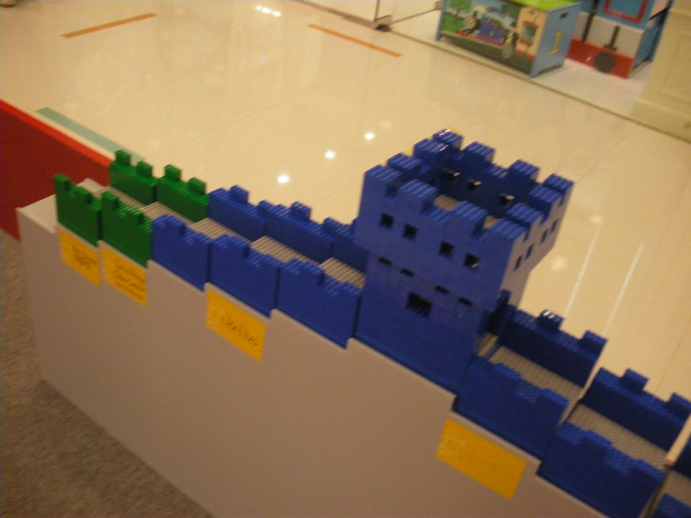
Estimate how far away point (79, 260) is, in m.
1.312
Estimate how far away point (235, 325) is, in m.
1.109
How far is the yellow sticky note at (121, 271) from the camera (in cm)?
124.5
